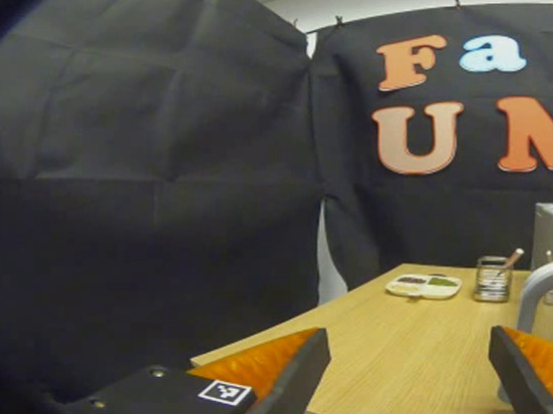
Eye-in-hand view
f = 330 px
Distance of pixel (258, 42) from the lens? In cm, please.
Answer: 111.5 centimeters
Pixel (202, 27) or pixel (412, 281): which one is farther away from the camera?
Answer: pixel (202, 27)
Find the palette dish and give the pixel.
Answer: (424, 285)
